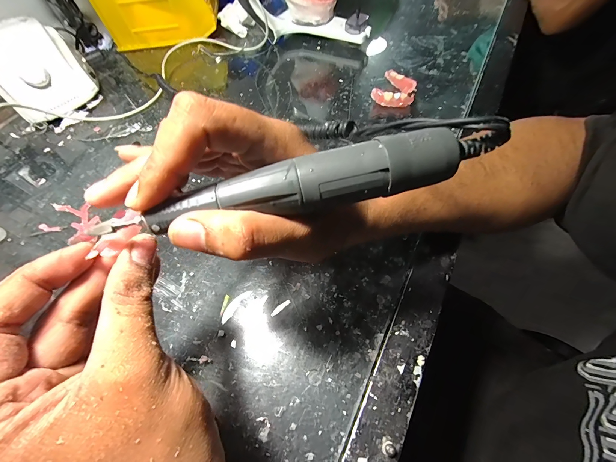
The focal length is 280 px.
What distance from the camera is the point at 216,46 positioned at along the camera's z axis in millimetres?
450

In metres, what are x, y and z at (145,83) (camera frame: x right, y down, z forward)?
(-0.245, -0.223, 0.416)

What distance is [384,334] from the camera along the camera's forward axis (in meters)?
0.22

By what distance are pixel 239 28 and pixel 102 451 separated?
1.781ft

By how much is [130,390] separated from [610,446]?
0.32 metres

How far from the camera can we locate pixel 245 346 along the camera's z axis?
0.22m

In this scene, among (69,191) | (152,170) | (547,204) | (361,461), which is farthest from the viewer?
(69,191)

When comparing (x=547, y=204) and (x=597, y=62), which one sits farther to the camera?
(x=597, y=62)

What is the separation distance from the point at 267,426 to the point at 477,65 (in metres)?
0.49

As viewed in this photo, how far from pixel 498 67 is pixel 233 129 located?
1.430 feet

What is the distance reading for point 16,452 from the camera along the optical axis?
0.308 feet

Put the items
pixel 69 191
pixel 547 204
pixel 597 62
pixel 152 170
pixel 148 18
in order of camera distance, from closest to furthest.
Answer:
pixel 152 170 < pixel 547 204 < pixel 69 191 < pixel 148 18 < pixel 597 62

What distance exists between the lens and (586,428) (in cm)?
21.9

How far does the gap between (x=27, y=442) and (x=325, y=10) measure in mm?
519

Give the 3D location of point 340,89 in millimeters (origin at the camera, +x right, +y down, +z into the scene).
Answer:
(44, -193, 378)

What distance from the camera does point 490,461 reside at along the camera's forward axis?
0.939ft

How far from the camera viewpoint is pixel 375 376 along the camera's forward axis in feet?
0.67

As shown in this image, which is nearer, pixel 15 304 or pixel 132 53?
pixel 15 304

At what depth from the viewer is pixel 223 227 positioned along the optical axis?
11.3 cm

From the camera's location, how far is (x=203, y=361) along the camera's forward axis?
212 millimetres

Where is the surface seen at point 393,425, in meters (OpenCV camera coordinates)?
(0.058, 0.133, 0.188)

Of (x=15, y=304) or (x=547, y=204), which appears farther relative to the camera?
(x=547, y=204)

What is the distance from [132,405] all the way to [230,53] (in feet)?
1.59
